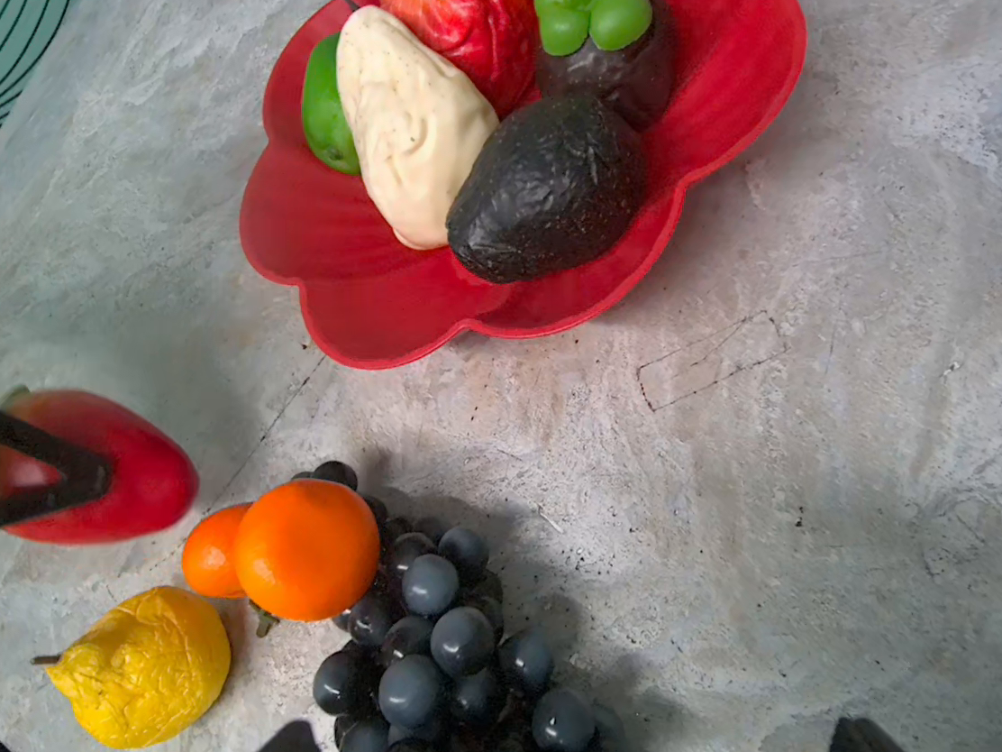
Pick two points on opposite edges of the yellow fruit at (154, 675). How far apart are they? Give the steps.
Physical size ≈ 5.1 cm
Edges: (106, 614), (191, 722)
Size in the image = √((191 - 106)² + (722 - 614)²) = 137 px
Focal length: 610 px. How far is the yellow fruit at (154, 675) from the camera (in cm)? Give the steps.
Depth = focal length · physical size / size in the image = 610 · 5.1 / 137 = 22.7 cm
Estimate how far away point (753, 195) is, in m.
0.25
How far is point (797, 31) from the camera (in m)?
0.20
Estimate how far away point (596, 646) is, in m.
0.21
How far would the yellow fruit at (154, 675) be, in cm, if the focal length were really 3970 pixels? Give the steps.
Depth = focal length · physical size / size in the image = 3970 · 5.1 / 137 = 147.8 cm
